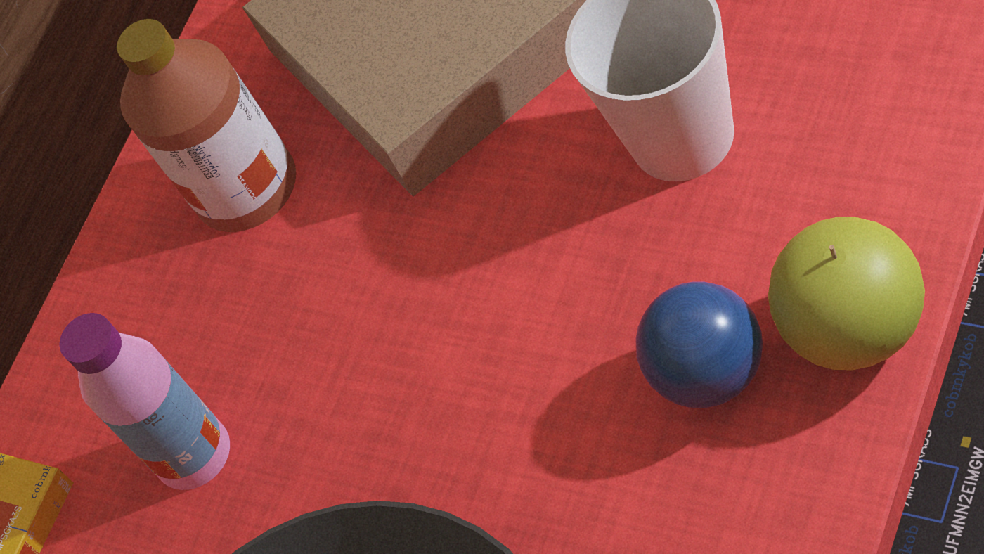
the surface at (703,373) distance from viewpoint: 1.11 m
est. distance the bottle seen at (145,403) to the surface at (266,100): 0.28 m
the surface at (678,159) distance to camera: 1.22 m
